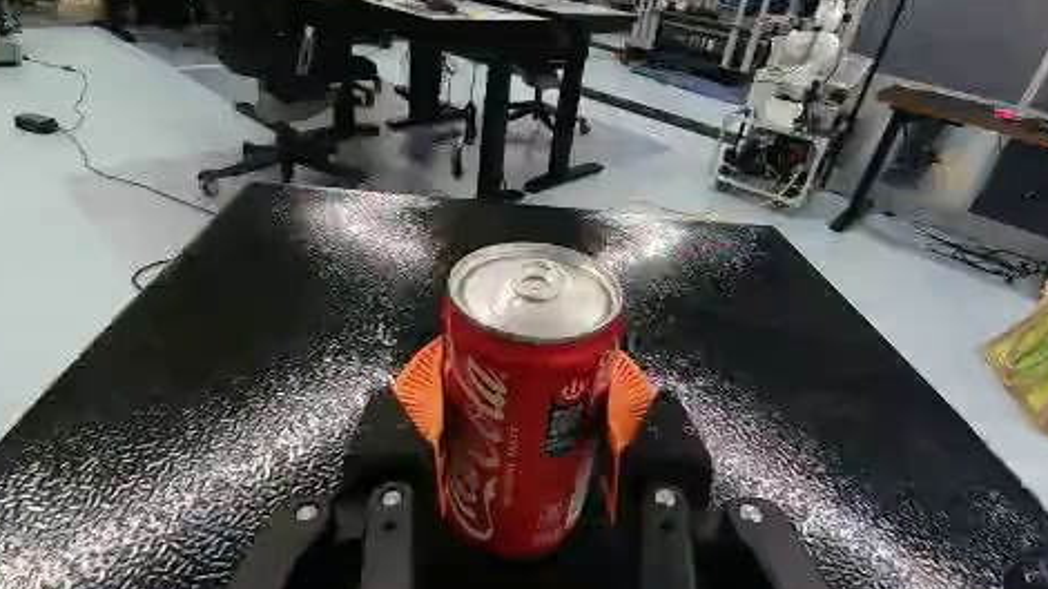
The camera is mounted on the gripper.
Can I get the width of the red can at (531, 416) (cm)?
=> 4.8
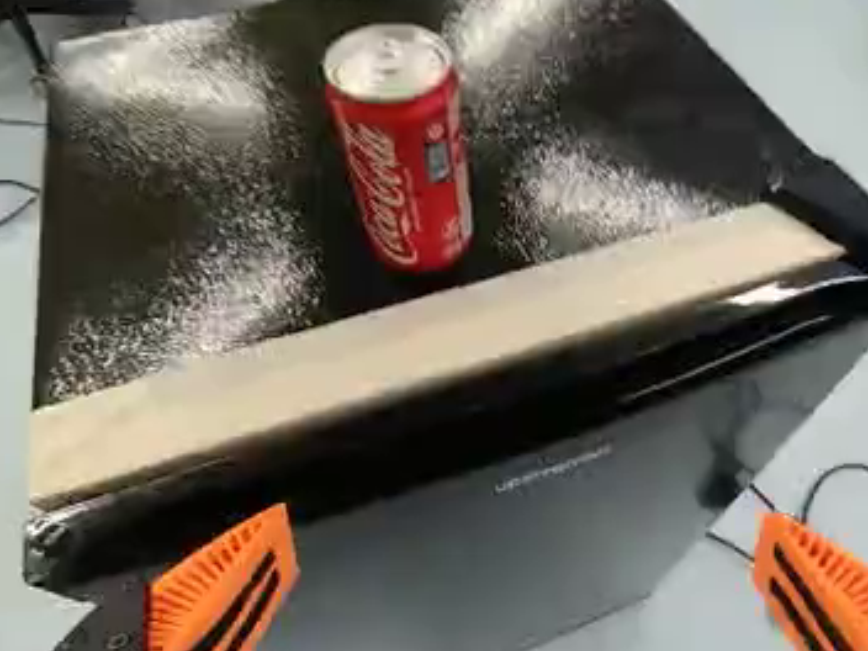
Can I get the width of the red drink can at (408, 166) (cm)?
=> 5.5
